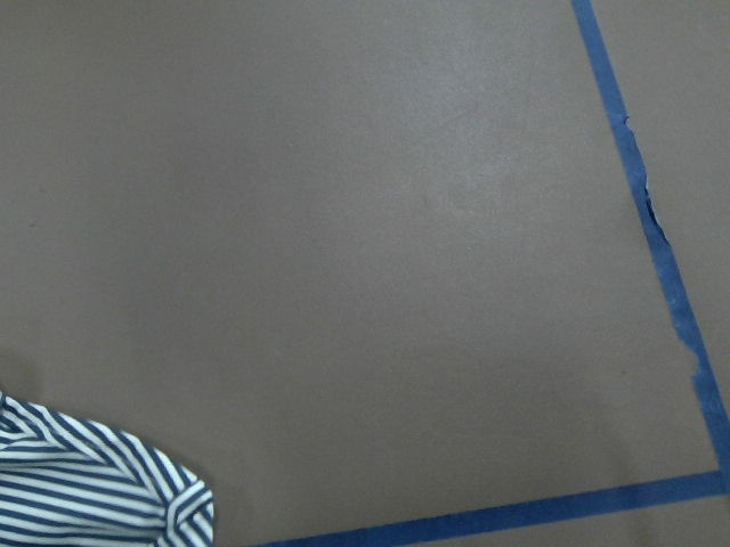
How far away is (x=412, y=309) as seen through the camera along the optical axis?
0.26m

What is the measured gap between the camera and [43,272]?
292 mm

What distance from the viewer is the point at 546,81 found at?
0.29 m

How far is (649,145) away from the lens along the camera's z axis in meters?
0.27

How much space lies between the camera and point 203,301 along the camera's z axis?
0.28m

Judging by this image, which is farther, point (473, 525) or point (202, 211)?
point (202, 211)

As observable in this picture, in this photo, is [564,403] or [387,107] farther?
[387,107]

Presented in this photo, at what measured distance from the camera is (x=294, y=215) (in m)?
0.28

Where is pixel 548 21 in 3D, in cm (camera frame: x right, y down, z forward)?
(10.2, -14.2, 29.7)

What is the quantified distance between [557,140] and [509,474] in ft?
0.56

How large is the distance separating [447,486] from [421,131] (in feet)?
0.59

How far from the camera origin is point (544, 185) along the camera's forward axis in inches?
10.74

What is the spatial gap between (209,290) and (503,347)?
153 mm

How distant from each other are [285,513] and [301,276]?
4.49 inches

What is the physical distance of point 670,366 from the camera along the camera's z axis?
0.799 feet

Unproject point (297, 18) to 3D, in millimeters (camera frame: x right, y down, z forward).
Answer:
(-42, -152, 316)

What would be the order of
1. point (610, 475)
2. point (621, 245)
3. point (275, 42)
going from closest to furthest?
point (610, 475) < point (621, 245) < point (275, 42)

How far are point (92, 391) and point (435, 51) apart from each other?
0.856 ft

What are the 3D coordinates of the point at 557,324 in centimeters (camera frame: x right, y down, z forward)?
(9.2, 2.5, 25.4)

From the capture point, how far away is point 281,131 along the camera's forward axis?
0.979 feet

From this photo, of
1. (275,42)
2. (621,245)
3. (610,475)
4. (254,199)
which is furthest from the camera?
(275,42)

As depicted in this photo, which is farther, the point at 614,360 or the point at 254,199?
the point at 254,199

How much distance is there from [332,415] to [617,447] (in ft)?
0.43
